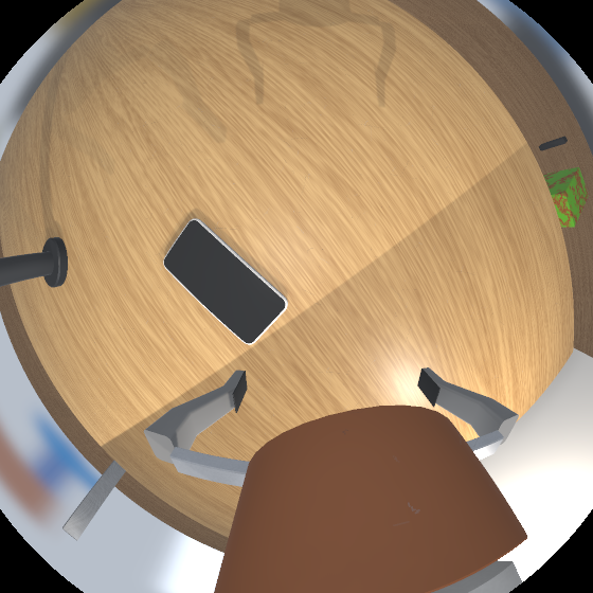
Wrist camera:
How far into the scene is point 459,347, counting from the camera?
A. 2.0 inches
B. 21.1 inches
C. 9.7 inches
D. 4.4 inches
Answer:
C
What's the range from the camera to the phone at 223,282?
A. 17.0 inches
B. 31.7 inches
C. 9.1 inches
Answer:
C
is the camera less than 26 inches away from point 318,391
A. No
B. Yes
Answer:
B
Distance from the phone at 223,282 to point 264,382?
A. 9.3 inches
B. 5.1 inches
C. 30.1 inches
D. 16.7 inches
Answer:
B
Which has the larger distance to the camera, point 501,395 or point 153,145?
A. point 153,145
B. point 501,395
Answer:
B
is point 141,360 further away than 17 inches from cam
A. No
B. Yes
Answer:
A
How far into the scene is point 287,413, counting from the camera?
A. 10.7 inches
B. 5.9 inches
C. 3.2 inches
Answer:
A
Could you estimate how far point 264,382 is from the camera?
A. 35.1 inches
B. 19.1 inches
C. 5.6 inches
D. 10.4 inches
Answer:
D
